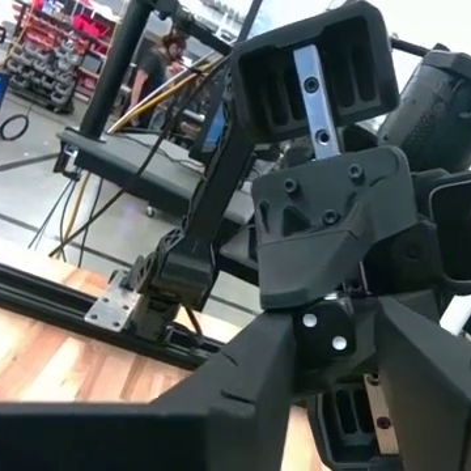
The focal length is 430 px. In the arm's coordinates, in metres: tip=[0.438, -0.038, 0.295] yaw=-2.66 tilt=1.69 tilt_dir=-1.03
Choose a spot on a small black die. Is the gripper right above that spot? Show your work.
Small black die: pixel (325, 335)
Where the gripper would land: (337, 313)
Offset right in the image: about -0.003 m
Offset up in the image: about -0.013 m
Image right, in the arm's axes = (cos(yaw), sin(yaw)) = (cos(-2.66), sin(-2.66)) = (-0.886, -0.463)
Image up, in the arm's axes = (-sin(yaw), cos(yaw)) = (0.463, -0.886)
Move = offset right * image right + offset up * image up = -0.003 * (-0.886, -0.463) + (-0.013) * (0.463, -0.886) = (-0.003, 0.013) m
Target = tip + move = (0.438, -0.038) + (-0.003, 0.013) = (0.435, -0.025) m
Length of the move = sqrt((-0.003)^2 + 0.013^2) = 0.013 m
Lined up (within 0.02 m)? 0.013 < 0.02, so yes
